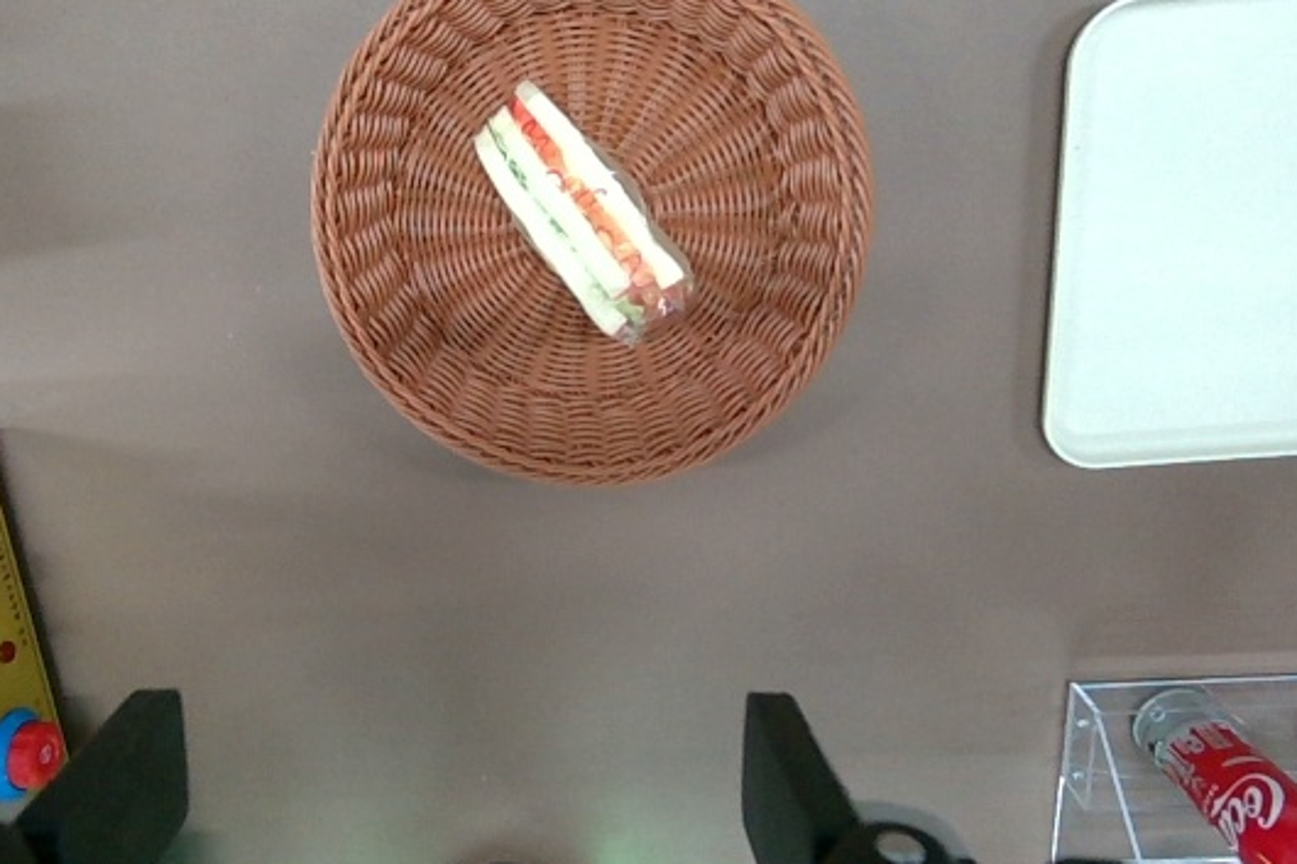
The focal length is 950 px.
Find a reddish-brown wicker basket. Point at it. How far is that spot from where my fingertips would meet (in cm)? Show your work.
Where the fingertips would meet: pixel (472, 706), depth ≈ 16.3 cm
Reddish-brown wicker basket: pixel (390, 216), depth ≈ 55.0 cm
Forward = object depth − fingertip depth = 55.0 − 16.3 = 38.7 cm
Right of the fingertips ≈ -7.6 cm
Down from the fingertips ≈ -16.0 cm
Distance = √(forward² + right² + down²) = √(38.7² + (-7.6)² + (-16.0)²) = 42.6 cm
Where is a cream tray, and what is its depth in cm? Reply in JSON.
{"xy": [1195, 216], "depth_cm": 53.0}
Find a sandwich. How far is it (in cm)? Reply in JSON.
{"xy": [586, 211], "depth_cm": 46.1}
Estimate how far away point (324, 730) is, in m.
0.681
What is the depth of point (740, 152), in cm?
52.4
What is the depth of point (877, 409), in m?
0.579
